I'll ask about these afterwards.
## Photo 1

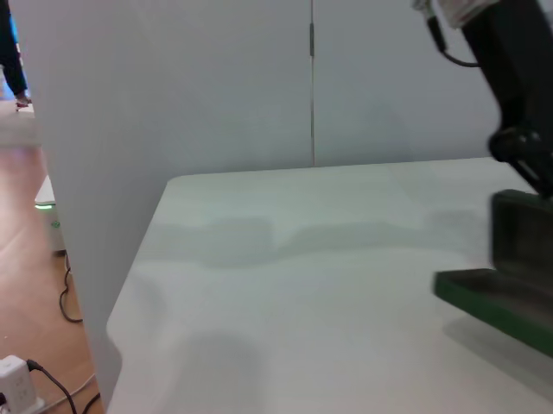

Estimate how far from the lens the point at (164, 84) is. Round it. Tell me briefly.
Looks like 72 centimeters.
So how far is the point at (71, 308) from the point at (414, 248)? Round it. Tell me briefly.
About 165 centimeters apart.
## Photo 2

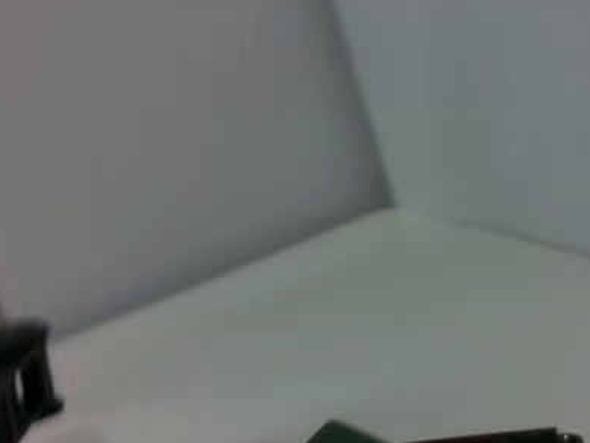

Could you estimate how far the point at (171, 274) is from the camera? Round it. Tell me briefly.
Somewhere near 84 centimeters.
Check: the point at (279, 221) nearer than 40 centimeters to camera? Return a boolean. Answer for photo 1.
false
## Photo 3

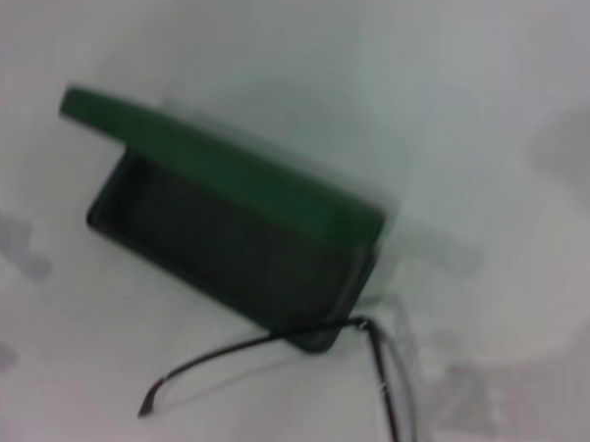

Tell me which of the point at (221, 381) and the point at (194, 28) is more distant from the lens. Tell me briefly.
The point at (194, 28) is further.
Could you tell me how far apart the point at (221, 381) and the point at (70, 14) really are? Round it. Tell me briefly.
Straight line: 29 centimeters.
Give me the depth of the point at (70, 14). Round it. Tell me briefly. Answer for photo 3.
The camera is 43 centimeters from the point at (70, 14).
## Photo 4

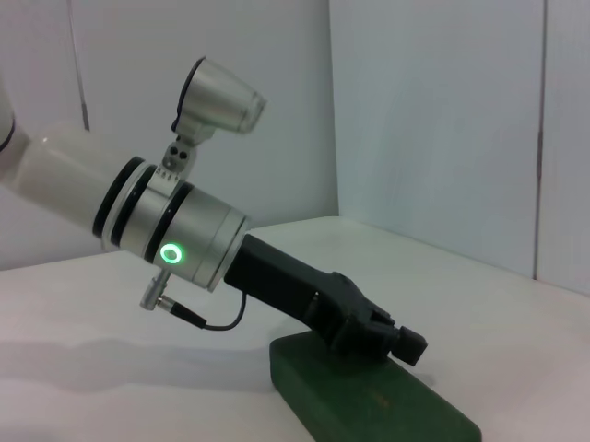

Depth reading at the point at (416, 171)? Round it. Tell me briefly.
Its depth is about 74 centimeters.
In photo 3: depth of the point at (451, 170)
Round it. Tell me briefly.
That's 32 centimeters.
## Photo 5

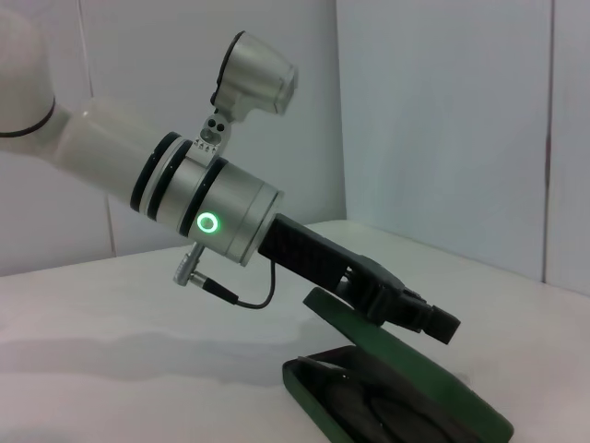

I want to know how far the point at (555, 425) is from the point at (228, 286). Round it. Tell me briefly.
My estimate is 38 centimeters.
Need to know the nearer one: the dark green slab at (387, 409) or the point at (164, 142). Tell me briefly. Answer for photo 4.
The dark green slab at (387, 409) is closer.
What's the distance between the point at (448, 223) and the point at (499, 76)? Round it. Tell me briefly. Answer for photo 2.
approx 18 centimeters
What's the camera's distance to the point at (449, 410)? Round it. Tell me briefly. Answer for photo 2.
Approximately 52 centimeters.
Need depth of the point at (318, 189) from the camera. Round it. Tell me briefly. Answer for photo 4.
I'd estimate 94 centimeters.
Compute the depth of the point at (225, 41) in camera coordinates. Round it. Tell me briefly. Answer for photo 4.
About 80 centimeters.
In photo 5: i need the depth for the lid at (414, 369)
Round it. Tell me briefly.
35 centimeters from the camera.
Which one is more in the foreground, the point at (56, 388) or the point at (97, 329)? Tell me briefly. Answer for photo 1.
Looks like the point at (97, 329).
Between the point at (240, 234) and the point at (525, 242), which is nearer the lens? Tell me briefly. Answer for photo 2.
It looks like the point at (525, 242) is nearer.
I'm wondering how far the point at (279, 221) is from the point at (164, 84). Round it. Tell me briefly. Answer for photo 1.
Around 27 centimeters, point to point.
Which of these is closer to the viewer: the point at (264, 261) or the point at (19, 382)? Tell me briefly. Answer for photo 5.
Closer: the point at (19, 382)
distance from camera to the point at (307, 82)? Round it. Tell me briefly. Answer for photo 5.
88 centimeters from the camera.
